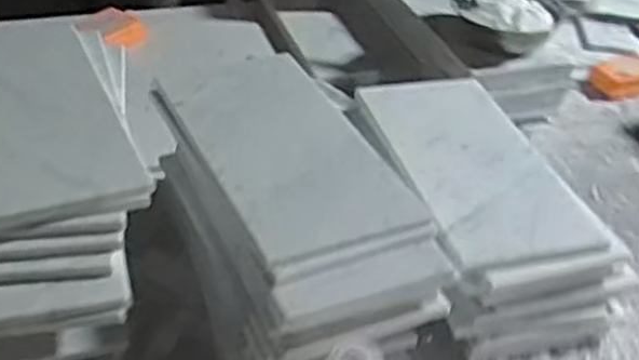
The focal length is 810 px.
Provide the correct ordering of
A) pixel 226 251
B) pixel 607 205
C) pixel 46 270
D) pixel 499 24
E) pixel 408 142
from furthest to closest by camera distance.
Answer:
1. pixel 499 24
2. pixel 607 205
3. pixel 408 142
4. pixel 226 251
5. pixel 46 270

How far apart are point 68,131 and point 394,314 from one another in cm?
32.0

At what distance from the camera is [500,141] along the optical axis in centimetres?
84.6

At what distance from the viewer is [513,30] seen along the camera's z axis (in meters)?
1.025

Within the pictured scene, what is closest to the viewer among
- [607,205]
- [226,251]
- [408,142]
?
[226,251]

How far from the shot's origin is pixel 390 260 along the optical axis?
2.143 feet

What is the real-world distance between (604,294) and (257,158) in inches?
13.55

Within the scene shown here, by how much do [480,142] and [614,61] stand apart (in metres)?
0.493

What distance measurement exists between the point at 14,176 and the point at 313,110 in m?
0.296

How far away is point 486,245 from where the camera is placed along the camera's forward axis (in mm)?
705

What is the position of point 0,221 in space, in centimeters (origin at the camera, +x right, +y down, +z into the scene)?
(-24.1, 3.1, 62.2)

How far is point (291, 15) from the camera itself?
121.7 cm

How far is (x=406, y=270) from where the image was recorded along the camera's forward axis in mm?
650

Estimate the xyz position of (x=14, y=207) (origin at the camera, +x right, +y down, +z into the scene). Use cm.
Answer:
(-23.4, 2.1, 63.1)

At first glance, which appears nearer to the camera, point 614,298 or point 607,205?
point 614,298

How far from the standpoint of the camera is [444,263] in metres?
0.668

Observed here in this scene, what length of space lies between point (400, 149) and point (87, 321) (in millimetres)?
348

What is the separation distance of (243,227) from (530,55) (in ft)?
1.713

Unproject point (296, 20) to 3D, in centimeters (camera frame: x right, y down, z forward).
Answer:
(-3.3, -23.5, 120.7)

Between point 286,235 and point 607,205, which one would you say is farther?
point 607,205

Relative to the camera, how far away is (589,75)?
3.800 feet

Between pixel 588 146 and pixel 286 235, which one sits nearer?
pixel 286 235

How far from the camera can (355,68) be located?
1118mm
